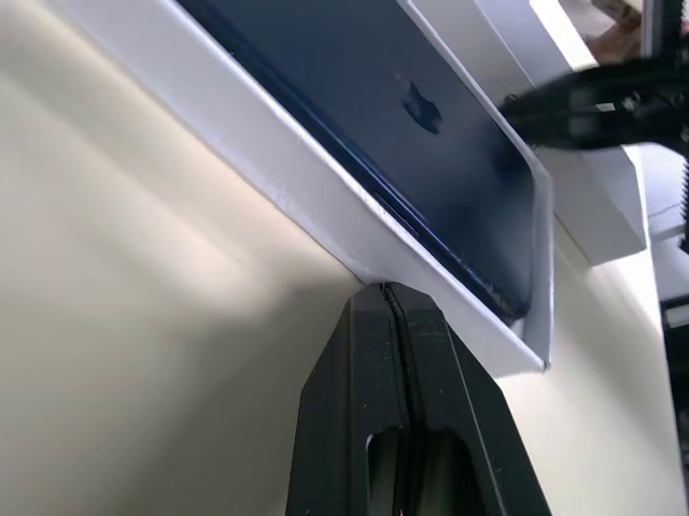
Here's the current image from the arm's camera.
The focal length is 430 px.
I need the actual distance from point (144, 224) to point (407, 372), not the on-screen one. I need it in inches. 2 in.
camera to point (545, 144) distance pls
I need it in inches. 7 in.
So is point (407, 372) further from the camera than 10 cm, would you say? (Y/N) N.
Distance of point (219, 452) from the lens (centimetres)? 7 cm.
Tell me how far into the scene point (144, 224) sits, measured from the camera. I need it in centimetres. 8 cm.
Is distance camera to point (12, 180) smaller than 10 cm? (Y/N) Y.
